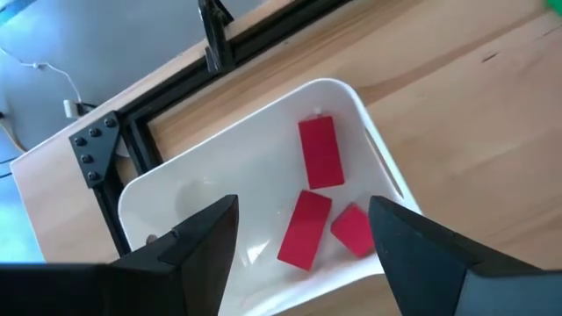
The white bin near (247, 162) is located 176 millimetres from the end effector's fingertips.
